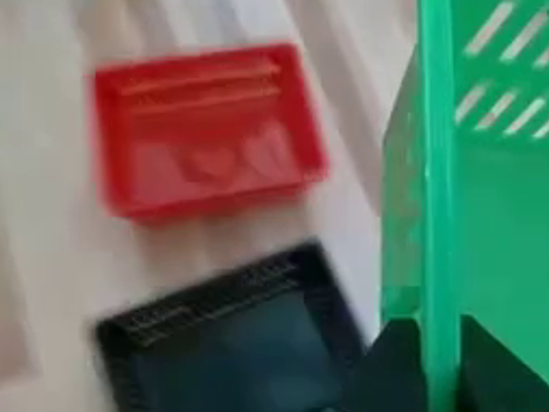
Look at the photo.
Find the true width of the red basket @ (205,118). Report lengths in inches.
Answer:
roughly 6.3 inches
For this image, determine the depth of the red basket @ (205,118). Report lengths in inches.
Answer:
roughly 22.0 inches
